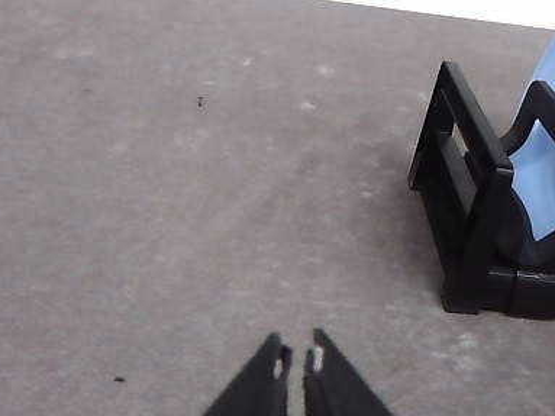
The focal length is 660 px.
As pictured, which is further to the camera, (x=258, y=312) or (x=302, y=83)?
(x=302, y=83)

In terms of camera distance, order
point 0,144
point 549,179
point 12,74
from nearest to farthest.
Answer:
1. point 549,179
2. point 0,144
3. point 12,74

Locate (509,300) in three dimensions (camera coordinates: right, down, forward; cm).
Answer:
(10.9, 4.4, 30.9)

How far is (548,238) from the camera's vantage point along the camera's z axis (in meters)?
0.311

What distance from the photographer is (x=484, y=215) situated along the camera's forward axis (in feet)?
0.932

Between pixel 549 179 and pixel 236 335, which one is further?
pixel 549 179

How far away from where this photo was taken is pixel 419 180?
39.6cm

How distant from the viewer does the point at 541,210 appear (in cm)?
34.7

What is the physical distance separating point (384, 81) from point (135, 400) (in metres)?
0.363

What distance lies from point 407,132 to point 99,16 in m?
0.293

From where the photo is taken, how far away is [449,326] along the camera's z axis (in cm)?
30.2

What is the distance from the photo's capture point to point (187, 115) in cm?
44.3

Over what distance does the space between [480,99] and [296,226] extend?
253 mm

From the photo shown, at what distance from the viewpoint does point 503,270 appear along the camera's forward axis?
30.7cm

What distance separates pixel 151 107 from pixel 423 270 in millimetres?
218

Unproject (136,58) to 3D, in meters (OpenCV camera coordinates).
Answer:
(-0.108, -0.115, 0.510)

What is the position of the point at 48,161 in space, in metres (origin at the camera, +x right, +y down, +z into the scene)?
(-0.129, -0.026, 0.375)

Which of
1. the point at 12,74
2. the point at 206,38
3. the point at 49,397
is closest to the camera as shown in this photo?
the point at 49,397

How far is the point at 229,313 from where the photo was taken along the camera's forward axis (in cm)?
29.2

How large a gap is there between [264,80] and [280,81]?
1.2cm

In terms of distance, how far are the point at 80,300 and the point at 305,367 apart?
0.653 ft

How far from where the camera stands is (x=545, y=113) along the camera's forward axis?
0.345m

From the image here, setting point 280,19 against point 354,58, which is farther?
point 280,19
